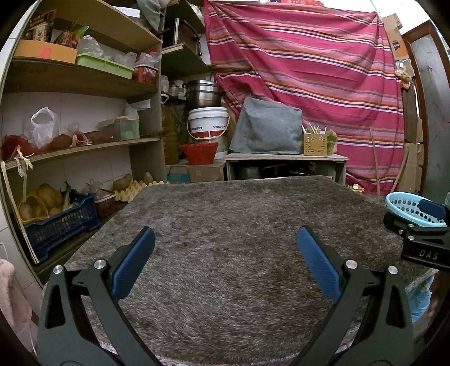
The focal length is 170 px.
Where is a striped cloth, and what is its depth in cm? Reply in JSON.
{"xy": [325, 62], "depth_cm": 99.2}
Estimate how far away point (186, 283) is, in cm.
19.9
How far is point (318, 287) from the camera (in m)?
0.163
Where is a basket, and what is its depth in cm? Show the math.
Location: (199, 154)
Edge pixels: (185, 155), (215, 153)
Span in the image = √((215 - 185)² + (155 - 153)²) = 30 px
Physical span ≈ 18.1 cm
Distance = focal length × physical span / span in the image = 170 × 18.1 / 30 = 102.6 cm
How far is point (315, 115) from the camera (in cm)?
117.6
